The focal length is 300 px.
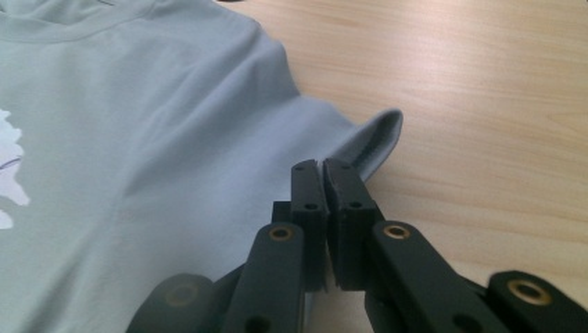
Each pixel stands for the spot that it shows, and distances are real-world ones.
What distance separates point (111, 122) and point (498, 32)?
0.240m

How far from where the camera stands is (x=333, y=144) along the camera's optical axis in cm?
13.6

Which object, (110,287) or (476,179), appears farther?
(476,179)

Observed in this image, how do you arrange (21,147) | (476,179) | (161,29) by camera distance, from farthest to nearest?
(161,29), (21,147), (476,179)

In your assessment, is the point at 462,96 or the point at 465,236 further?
the point at 462,96

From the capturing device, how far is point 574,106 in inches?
6.17

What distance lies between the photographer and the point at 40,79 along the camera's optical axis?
0.588ft

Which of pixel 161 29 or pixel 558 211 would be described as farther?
pixel 161 29

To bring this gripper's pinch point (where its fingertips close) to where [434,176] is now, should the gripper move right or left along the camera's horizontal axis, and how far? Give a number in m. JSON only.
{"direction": "right", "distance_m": 0.056}

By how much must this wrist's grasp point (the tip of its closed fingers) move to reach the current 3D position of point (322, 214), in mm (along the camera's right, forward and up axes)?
(-1, -33, -4)

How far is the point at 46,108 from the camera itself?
16.8cm

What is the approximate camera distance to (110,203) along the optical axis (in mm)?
119

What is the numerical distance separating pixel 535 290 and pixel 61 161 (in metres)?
0.188

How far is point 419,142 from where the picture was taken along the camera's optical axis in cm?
14.8

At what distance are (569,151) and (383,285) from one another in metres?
0.138

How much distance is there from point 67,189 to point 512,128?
219 millimetres

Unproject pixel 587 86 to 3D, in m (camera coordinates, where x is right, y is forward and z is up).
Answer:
(0.161, 0.164, 0.044)

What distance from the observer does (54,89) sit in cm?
17.5

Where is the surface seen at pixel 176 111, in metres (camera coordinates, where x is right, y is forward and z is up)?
(-0.060, 0.156, 0.029)

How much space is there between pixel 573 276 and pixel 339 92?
128mm

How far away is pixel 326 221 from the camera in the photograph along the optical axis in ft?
0.267

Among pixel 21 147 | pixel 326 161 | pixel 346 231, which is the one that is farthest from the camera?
pixel 21 147

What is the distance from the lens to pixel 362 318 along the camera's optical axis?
10.7cm

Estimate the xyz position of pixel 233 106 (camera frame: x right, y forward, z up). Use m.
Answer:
(-0.030, 0.154, 0.031)

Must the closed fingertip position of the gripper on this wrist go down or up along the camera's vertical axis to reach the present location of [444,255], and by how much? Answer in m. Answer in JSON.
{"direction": "down", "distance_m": 0.027}

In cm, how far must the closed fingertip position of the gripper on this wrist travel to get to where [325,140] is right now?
3.4

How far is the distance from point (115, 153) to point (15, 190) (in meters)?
0.049
